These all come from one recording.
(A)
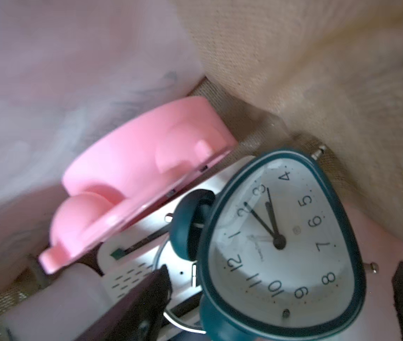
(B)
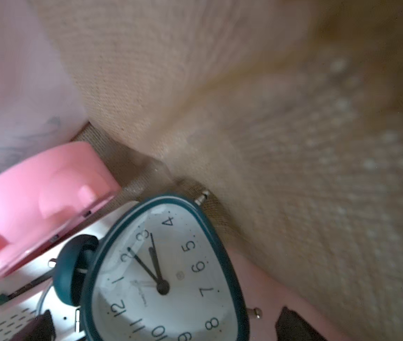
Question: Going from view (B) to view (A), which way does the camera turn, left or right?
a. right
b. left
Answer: b. left

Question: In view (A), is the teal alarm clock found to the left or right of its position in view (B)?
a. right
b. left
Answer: a. right

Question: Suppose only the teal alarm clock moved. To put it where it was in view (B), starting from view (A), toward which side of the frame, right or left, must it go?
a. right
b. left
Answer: b. left

